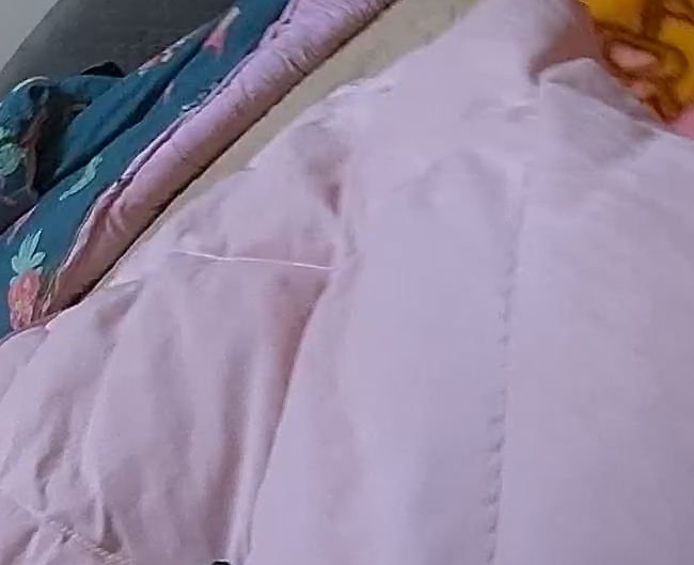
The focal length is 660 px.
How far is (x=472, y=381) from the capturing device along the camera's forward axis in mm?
69

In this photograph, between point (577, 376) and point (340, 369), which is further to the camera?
point (340, 369)

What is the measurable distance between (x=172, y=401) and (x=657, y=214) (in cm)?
9.8

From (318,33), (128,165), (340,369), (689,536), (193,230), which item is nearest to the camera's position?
(689,536)

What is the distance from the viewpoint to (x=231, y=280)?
0.464ft

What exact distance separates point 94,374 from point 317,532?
0.099 m

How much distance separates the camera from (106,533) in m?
0.120

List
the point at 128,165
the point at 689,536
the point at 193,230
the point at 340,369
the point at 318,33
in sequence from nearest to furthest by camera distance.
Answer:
the point at 689,536 < the point at 340,369 < the point at 193,230 < the point at 318,33 < the point at 128,165

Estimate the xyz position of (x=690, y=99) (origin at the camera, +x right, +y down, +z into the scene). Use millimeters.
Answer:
(134, -80, 233)

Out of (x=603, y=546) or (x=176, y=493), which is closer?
(x=603, y=546)

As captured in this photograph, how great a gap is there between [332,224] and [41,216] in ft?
4.090

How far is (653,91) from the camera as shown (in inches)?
10.07

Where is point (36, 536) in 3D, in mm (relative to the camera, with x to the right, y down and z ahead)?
(-73, 53, 129)

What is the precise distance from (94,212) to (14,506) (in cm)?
106.0

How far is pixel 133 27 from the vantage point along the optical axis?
1.706m

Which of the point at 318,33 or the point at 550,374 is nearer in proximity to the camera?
the point at 550,374

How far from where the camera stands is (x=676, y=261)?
6.3cm

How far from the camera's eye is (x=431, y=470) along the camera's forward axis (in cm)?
6.6

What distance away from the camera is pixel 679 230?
6.6 cm

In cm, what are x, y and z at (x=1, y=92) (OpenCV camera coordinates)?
(-108.6, -63.9, 180.3)

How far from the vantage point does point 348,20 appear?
995 millimetres

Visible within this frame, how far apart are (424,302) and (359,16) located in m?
1.004

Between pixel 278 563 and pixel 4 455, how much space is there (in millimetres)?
118
